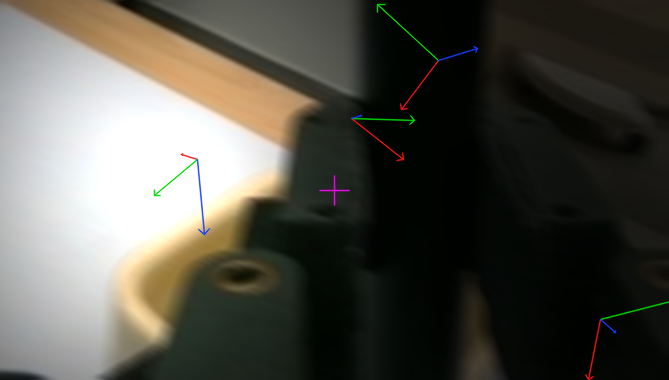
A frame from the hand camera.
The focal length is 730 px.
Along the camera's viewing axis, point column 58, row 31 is 0.54 metres out.
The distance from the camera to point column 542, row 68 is 1.84 metres.
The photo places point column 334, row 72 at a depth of 1.64 metres.
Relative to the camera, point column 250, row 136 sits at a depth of 0.43 metres.
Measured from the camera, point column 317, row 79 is 1.67 metres away.
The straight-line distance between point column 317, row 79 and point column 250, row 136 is 1.25 metres.
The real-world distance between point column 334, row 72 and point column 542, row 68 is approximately 0.57 metres.
